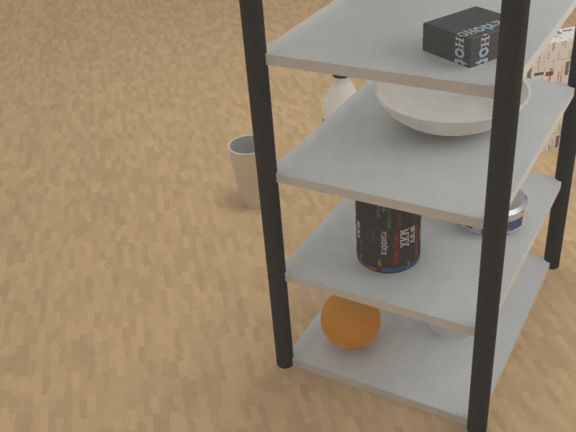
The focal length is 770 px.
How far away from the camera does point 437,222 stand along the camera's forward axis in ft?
3.15

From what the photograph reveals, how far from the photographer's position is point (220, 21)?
2.12 meters

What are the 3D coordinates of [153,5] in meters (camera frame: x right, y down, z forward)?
(-0.400, -0.625, 2.286)

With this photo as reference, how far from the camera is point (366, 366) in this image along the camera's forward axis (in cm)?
94.6

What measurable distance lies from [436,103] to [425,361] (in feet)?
1.03

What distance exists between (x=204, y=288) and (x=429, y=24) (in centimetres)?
55.6

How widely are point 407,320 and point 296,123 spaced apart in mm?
645

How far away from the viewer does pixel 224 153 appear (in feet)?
4.81

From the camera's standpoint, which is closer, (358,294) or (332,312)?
(358,294)

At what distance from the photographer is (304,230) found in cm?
122.5

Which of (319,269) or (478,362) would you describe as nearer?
(478,362)

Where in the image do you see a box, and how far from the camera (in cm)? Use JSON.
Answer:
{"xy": [464, 37], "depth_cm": 67.7}

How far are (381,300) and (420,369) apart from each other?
0.476ft

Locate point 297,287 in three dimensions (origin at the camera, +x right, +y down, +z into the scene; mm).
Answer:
(14, 103, 1103)

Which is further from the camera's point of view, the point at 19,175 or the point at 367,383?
the point at 19,175

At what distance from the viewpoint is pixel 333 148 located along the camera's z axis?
2.820 feet

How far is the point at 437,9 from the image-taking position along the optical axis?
2.705ft

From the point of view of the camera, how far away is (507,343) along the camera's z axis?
3.155ft
